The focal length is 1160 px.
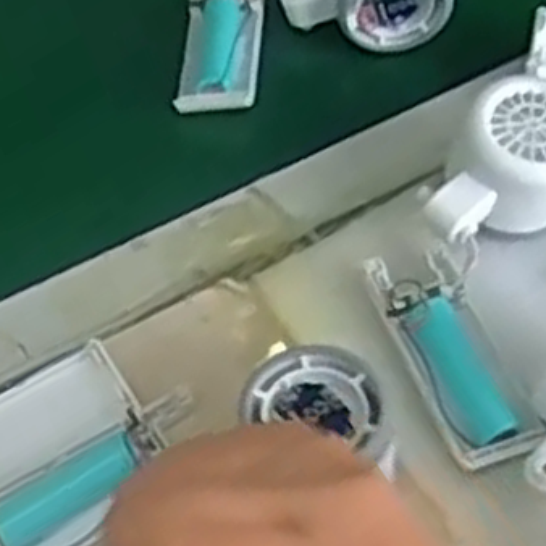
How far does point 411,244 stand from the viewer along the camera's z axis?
0.533 m

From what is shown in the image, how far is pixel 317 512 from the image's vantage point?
0.718 feet

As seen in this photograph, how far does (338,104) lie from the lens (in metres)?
0.665

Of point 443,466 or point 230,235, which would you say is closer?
point 443,466

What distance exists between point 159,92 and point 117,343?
0.148 m

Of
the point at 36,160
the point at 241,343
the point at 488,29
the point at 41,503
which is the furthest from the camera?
the point at 488,29

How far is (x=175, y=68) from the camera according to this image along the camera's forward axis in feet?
1.983

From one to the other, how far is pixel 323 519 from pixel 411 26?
0.438m

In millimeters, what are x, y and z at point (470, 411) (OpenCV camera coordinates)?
(80, 56, 479)

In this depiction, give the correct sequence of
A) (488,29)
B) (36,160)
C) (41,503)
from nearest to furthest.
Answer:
(41,503) < (36,160) < (488,29)

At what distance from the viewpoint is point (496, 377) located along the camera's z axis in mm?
491

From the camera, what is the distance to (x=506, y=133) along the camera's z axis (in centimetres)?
50.7

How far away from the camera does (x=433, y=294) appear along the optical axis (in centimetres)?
49.9

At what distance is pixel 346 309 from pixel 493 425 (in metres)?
0.083

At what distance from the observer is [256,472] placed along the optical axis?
0.231 m

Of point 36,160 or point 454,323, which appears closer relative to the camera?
point 454,323

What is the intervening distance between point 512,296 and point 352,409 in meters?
0.118

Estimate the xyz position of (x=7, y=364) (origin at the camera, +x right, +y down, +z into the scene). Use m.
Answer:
(-0.118, 0.041, 0.506)

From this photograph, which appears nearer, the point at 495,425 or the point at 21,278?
the point at 495,425

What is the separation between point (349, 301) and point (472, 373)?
64mm

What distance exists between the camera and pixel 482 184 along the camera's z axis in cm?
51.1

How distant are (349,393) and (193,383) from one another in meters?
0.083

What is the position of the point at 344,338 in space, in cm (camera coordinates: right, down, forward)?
(3.1, 2.8, 50.3)
